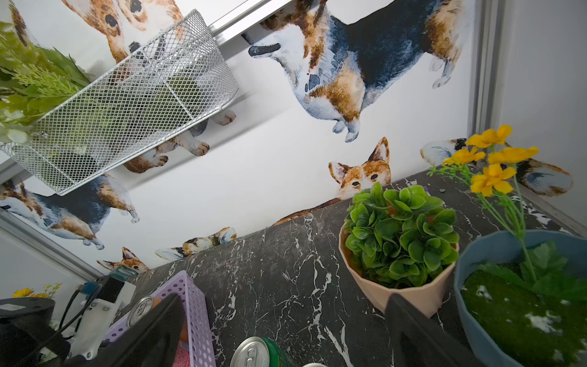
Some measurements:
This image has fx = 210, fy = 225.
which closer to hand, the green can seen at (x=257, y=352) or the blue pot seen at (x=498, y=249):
the green can
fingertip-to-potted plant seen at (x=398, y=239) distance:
8 inches
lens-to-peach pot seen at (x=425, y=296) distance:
9 inches
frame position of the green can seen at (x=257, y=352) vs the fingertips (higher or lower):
lower
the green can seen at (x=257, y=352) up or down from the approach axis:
down
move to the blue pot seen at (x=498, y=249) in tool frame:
right by 9 inches, down by 3 inches, forward by 4 inches
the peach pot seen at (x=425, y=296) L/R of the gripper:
right
